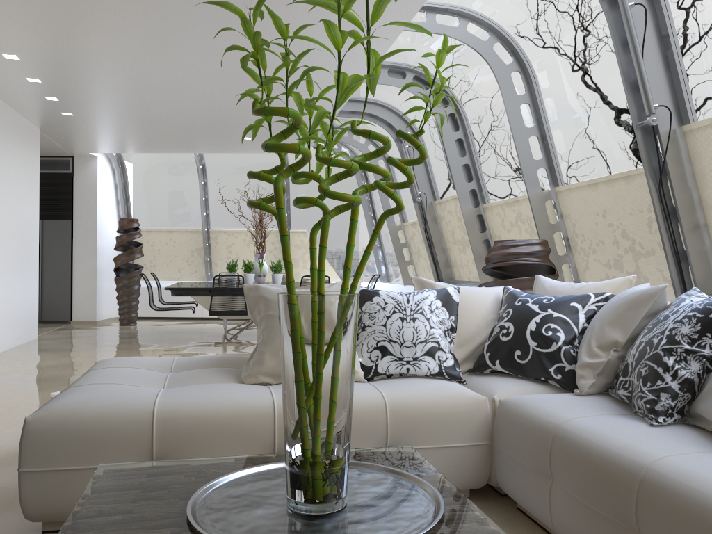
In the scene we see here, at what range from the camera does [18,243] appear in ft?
25.3

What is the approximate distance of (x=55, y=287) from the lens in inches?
420

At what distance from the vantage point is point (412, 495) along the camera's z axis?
5.16 ft

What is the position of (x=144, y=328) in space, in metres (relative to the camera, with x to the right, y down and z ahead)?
(-3.42, 1.00, 9.99)

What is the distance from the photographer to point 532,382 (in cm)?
282

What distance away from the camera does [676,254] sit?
4.02 metres

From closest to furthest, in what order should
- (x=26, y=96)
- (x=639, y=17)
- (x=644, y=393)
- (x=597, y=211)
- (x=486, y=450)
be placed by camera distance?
(x=644, y=393)
(x=486, y=450)
(x=639, y=17)
(x=597, y=211)
(x=26, y=96)

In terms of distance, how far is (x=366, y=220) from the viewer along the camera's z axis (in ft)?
37.7

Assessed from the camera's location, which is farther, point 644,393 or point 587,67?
point 587,67

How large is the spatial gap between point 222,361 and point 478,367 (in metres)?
1.37

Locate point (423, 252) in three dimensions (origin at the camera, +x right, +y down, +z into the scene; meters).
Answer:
(1.03, -0.22, 9.46)

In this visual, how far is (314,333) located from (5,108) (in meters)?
7.29

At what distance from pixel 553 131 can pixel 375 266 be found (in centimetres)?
659

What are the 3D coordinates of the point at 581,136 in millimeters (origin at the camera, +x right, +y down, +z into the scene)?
(1845, -1066, 5041)

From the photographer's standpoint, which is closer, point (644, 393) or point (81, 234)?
point (644, 393)

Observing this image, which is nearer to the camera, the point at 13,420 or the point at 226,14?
the point at 13,420

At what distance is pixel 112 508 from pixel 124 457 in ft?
2.88

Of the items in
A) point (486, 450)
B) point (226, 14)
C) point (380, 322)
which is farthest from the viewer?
point (226, 14)

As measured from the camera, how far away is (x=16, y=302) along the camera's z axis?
7.65 metres

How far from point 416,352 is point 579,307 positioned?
2.61ft

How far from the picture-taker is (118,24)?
484cm

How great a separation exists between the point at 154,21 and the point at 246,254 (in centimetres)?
736

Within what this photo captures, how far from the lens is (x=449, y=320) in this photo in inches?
121
